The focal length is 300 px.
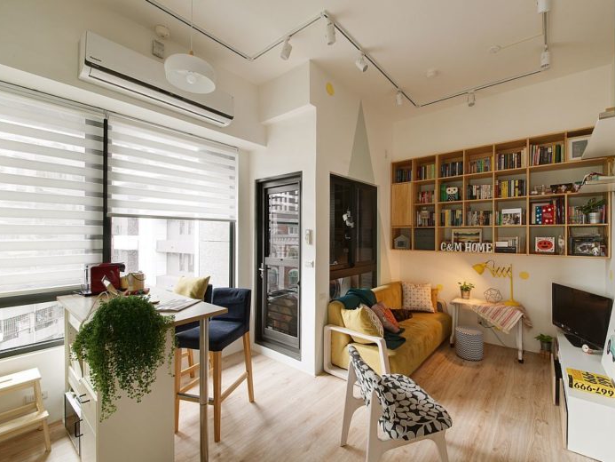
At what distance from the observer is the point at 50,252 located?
8.52 ft

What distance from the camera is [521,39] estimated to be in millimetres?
2521

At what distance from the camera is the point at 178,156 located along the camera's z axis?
3.32 meters

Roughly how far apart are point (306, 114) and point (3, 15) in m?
2.25

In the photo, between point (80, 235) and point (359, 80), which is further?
point (359, 80)

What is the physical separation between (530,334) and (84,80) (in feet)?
16.6

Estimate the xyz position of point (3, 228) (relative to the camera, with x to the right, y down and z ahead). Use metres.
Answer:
(-2.17, -0.02, 2.39)

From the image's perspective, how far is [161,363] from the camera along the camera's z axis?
177 cm

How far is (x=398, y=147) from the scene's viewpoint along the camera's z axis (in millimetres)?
4491

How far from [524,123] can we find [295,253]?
316cm

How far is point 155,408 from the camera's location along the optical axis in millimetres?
1856

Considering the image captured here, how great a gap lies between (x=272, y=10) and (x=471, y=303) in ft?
12.0

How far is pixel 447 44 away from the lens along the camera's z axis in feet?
8.74

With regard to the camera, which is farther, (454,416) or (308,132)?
(308,132)

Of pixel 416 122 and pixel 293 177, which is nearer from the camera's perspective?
pixel 293 177

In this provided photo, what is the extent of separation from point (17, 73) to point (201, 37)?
134 centimetres

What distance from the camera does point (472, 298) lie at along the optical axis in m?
3.68

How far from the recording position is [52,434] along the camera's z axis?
7.89ft

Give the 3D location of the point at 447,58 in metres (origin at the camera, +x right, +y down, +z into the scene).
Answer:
(1.42, -1.73, 2.86)

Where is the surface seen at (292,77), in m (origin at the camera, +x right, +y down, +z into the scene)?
(-0.14, -1.64, 3.23)

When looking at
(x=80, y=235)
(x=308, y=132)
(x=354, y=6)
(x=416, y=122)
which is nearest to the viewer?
(x=354, y=6)

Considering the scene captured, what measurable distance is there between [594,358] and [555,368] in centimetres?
30

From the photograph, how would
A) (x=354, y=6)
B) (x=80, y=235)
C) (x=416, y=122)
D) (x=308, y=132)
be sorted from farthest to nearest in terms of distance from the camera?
(x=416, y=122)
(x=308, y=132)
(x=80, y=235)
(x=354, y=6)
